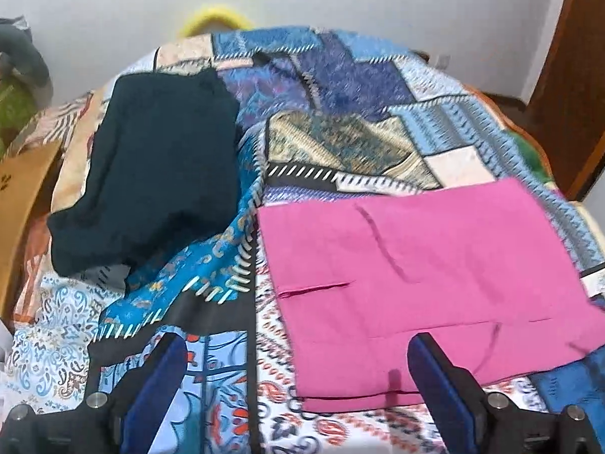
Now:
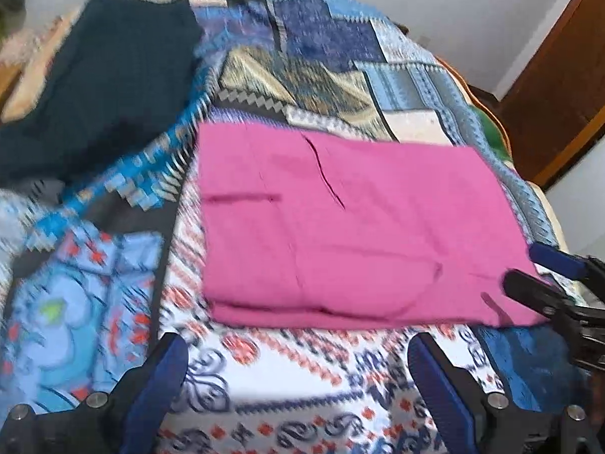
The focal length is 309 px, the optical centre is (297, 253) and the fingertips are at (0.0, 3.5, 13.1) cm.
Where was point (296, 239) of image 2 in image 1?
[368, 323]
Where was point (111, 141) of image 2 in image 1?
[171, 227]
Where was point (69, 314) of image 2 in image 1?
[170, 412]
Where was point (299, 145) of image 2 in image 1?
[355, 217]
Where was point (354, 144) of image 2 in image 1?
[405, 202]
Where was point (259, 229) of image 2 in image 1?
[334, 318]
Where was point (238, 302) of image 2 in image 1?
[328, 394]
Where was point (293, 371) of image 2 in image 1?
[376, 445]
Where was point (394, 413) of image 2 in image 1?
out of view
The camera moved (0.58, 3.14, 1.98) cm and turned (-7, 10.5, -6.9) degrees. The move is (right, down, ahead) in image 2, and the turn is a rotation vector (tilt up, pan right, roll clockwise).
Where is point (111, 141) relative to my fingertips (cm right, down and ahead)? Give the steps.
In image 1: (171, 227)
Lens distortion: too large to triangulate
Depth ≈ 23.2 cm
Right of the camera ≈ -17.0 cm
Down from the camera ≈ -10.3 cm
From the fingertips = (right, down, depth) - fingertips = (-17.0, -10.3, 23.2) - (0.0, 3.5, 13.1) = (-17.0, -13.8, 10.1) cm
Would closing now pinch that exact spot? no
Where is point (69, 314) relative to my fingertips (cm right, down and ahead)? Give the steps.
In image 1: (170, 412)
Lens distortion: too large to triangulate
Depth ≈ 12.1 cm
Right of the camera ≈ -11.4 cm
Down from the camera ≈ 3.1 cm
From the fingertips = (right, down, depth) - fingertips = (-11.4, 3.1, 12.1) - (0.0, 3.5, 13.1) = (-11.4, -0.4, -1.0) cm
Would closing now pinch that exact spot? no
